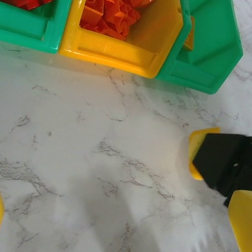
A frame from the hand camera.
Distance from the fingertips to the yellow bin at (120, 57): 0.179 metres.
